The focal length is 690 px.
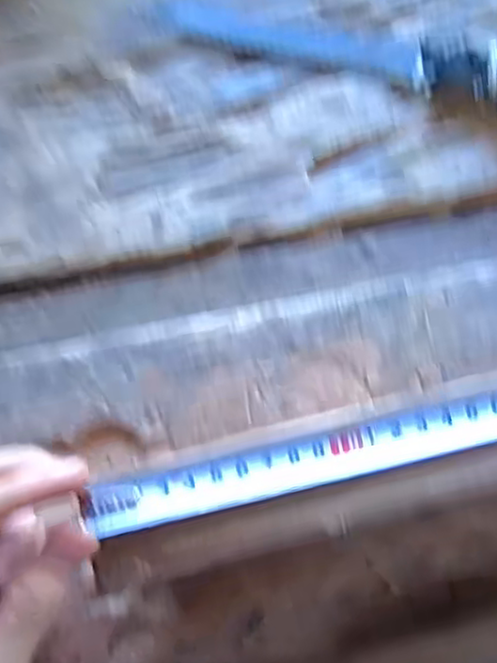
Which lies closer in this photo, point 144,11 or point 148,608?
point 148,608

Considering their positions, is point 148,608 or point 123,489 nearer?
point 123,489

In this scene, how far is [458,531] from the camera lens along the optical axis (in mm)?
311

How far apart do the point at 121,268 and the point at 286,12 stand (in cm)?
17.1

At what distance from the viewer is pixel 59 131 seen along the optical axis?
383 mm

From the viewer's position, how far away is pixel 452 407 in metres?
0.26

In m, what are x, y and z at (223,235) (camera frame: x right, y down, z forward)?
(-0.012, -0.051, 0.360)

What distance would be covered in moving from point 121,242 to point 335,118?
5.11 inches

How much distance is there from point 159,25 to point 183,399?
0.688ft

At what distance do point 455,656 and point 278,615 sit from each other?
78mm

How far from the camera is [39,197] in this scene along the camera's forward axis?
0.38 metres

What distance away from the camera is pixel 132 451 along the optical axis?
0.34 m

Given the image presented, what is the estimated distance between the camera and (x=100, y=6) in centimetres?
39.1

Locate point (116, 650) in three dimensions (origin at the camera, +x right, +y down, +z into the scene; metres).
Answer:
(-0.054, 0.134, 0.328)

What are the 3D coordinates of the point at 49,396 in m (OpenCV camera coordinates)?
(-0.093, 0.028, 0.355)

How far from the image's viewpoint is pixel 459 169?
0.34 metres

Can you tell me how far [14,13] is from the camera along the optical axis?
1.297 ft

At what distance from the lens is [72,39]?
39.0cm

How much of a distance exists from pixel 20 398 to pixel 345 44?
24.9 centimetres

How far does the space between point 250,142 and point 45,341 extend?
0.476ft

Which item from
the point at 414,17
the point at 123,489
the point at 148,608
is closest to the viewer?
the point at 123,489

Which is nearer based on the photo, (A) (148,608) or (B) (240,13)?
(A) (148,608)

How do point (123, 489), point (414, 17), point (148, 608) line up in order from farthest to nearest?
point (414, 17) > point (148, 608) > point (123, 489)
